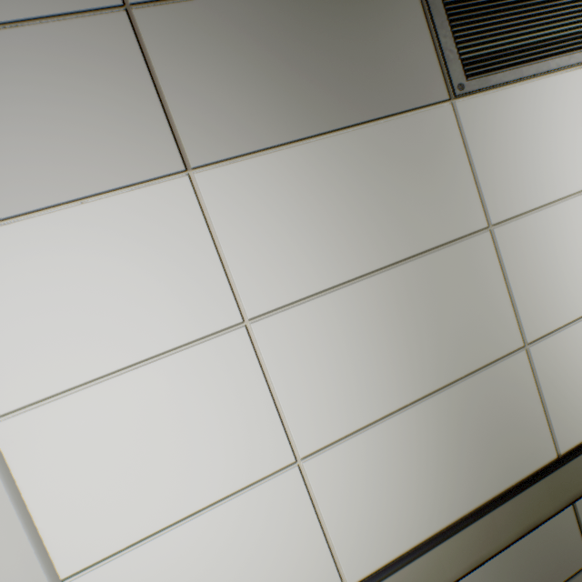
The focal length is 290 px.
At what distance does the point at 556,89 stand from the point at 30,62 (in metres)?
1.87

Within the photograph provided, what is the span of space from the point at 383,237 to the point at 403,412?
0.63 meters

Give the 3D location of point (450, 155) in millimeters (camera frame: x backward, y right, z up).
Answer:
(-1093, 599, 511)

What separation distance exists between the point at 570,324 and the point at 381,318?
87 cm

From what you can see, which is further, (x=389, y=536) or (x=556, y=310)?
(x=556, y=310)

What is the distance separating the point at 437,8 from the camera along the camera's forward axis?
1068 millimetres

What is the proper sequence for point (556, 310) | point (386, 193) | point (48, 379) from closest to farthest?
point (48, 379), point (386, 193), point (556, 310)

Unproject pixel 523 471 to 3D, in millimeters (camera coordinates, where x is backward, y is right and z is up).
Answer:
(-1168, 933, -725)

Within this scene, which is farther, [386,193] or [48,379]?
[386,193]

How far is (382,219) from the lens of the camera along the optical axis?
40.7 inches

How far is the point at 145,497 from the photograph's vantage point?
871 millimetres

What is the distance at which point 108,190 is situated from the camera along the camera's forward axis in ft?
2.78

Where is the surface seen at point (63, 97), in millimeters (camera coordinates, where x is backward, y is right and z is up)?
(-824, -645, 547)

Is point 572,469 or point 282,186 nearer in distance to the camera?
point 282,186

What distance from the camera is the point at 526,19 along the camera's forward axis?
1.15 m

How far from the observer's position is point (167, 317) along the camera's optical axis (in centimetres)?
88

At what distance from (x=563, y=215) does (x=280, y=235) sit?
47.3 inches

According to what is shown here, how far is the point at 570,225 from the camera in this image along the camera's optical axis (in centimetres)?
122

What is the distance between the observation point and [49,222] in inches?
32.2

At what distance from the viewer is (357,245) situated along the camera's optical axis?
1.01m

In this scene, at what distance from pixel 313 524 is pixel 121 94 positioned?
58.5 inches

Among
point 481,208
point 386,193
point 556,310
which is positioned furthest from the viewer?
point 556,310

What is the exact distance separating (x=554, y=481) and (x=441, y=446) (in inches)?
19.4
